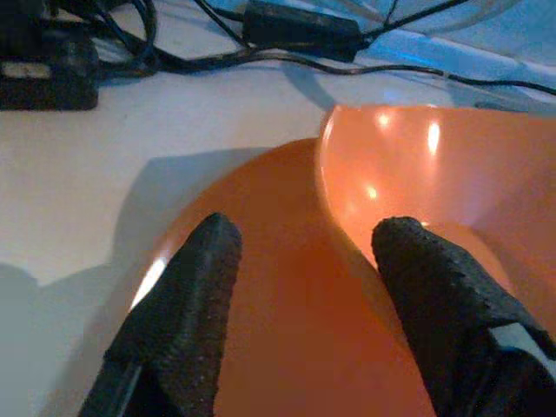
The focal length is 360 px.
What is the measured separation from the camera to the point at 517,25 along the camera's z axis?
0.397 metres

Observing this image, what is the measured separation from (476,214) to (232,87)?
0.718ft

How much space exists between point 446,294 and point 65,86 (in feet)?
0.853

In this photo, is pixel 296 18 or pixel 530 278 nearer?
pixel 530 278

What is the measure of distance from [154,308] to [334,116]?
115 mm

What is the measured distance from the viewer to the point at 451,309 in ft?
0.221

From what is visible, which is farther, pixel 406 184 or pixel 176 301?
pixel 406 184

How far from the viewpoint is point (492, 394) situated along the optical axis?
60 mm

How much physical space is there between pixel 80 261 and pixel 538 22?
50.2 cm

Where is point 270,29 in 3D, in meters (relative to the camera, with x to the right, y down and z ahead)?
(-0.012, -0.194, 0.374)

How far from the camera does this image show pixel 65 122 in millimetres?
233

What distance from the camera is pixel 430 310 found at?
7.4cm

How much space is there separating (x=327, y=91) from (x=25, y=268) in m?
0.281

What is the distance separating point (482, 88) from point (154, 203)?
1.366 ft

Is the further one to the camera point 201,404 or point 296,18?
point 296,18

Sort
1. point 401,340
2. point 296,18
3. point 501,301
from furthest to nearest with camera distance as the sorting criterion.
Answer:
1. point 296,18
2. point 401,340
3. point 501,301

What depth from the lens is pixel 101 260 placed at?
16.4cm

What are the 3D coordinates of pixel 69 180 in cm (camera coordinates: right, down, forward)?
(-11.9, -1.7, 19.6)

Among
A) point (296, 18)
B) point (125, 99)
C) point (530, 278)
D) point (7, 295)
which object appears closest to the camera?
point (7, 295)

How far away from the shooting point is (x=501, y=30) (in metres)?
0.403

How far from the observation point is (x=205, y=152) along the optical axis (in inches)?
9.32

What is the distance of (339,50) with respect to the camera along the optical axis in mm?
390

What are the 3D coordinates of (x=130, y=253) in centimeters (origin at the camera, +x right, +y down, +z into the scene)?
(-7.3, 2.1, 17.0)
